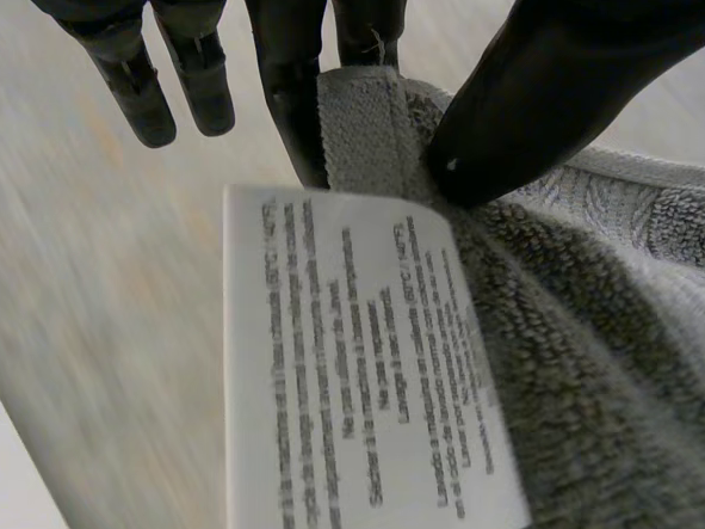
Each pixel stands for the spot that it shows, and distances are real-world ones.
Straight-line distance, point <224, 158> to point <270, 151>: six centimetres.
Of the pair point <67, 386> and point <270, 151>, the one farther out is point <270, 151>.
Depth comparison of point <696, 136> and point <104, 325>: the farther is point <696, 136>.
The range from the camera to point <138, 201> is fifty-five centimetres.
The range from the camera to point <124, 215> is fifty-four centimetres.
